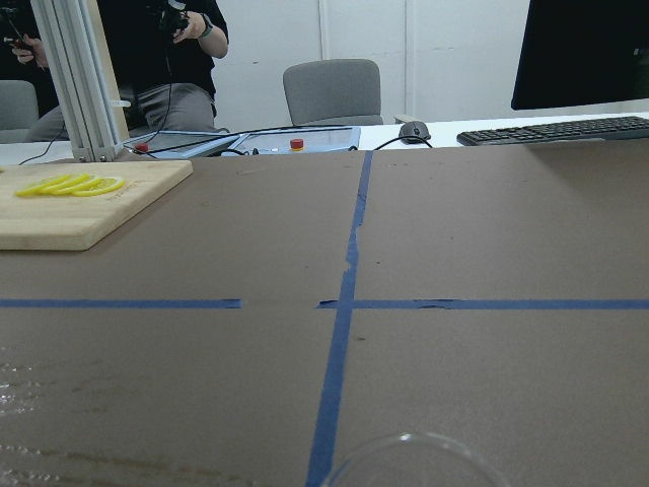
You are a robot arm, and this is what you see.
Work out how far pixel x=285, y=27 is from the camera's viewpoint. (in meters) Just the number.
2.387
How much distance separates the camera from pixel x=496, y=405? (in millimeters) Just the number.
223
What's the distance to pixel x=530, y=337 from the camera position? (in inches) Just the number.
10.6
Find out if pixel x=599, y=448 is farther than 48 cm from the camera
No
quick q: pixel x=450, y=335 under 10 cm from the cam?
No
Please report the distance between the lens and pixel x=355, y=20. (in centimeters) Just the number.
234.3
